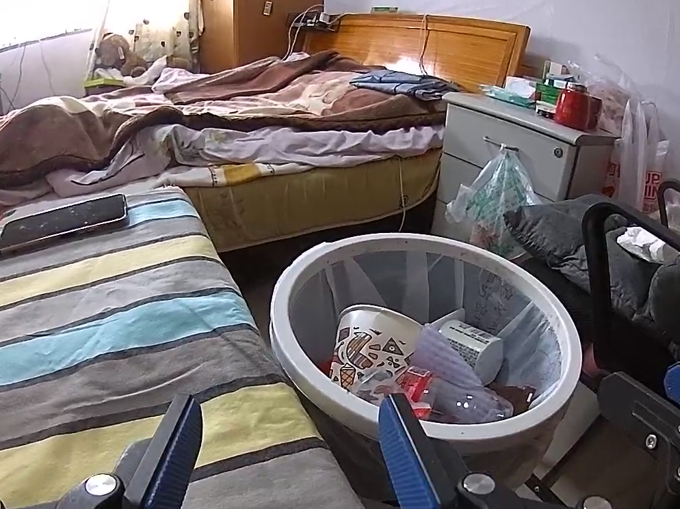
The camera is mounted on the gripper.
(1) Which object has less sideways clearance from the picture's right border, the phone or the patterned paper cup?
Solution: The patterned paper cup.
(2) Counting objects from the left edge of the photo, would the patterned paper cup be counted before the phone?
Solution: No.
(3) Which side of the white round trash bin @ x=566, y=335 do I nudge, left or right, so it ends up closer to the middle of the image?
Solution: Right.
